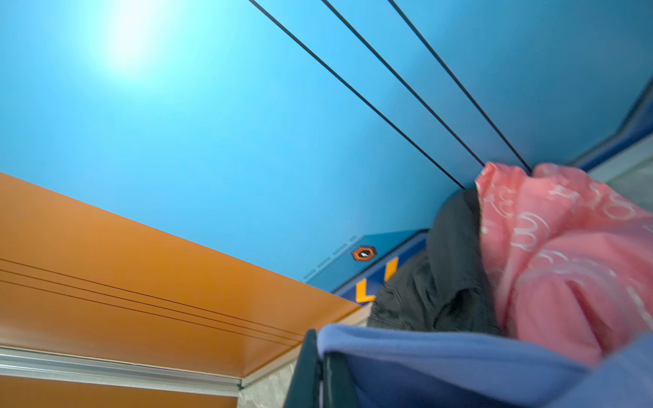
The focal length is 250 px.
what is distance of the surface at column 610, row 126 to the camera 12.3 inches.
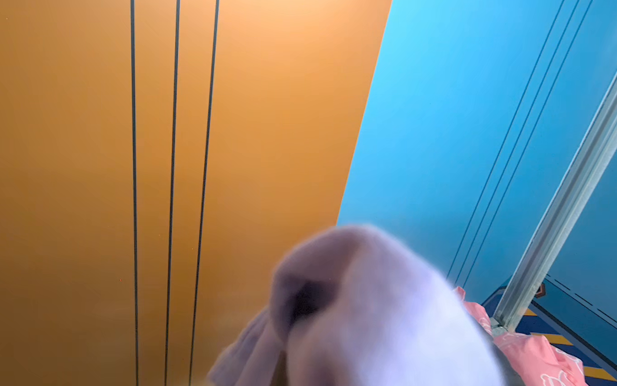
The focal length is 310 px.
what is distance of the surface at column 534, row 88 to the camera 20.7 inches.
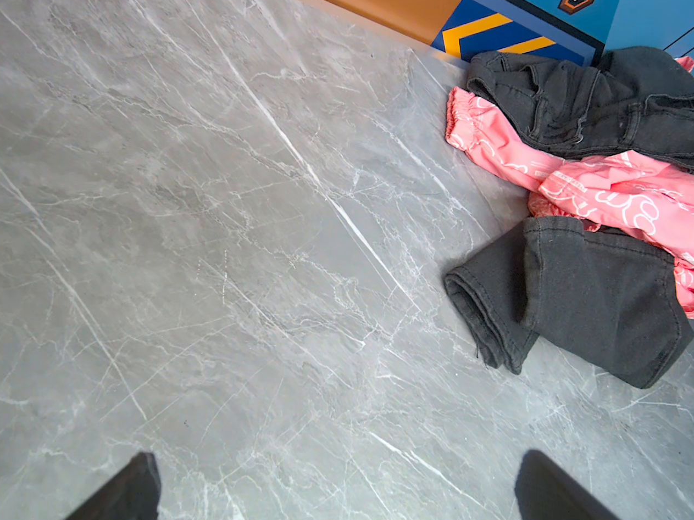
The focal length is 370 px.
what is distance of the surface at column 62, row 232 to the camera 9.9 inches.
